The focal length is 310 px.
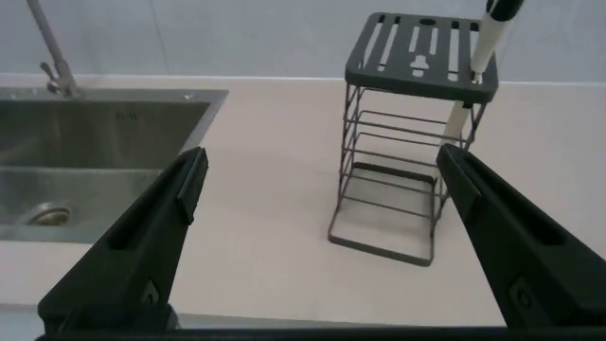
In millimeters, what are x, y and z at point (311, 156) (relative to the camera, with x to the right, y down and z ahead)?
(13, -32, 514)

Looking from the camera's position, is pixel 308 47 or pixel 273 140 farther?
pixel 308 47

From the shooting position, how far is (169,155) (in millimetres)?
716

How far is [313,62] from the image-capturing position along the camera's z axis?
740 millimetres

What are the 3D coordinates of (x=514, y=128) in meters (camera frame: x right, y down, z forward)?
(0.392, -0.089, 0.579)

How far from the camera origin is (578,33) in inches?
26.62

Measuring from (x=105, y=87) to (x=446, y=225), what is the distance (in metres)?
0.784

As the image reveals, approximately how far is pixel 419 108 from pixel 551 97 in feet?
1.013

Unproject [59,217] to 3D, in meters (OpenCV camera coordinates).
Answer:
(-0.523, 0.088, 0.661)

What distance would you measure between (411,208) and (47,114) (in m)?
0.792

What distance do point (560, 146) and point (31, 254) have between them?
79.4cm

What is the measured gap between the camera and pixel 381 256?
36.1cm

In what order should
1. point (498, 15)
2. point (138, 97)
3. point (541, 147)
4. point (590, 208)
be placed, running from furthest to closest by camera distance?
1. point (138, 97)
2. point (541, 147)
3. point (590, 208)
4. point (498, 15)

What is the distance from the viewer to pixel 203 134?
1.854ft

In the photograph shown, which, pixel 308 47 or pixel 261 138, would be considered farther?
pixel 308 47

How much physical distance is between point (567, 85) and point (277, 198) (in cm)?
75.0

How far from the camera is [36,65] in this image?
2.568 feet

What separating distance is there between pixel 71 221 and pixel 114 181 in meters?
0.119

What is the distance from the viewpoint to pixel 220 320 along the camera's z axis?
307 mm

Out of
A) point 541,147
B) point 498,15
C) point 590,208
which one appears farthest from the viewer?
point 541,147

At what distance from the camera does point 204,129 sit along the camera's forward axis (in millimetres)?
576

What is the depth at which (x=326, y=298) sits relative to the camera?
323 mm
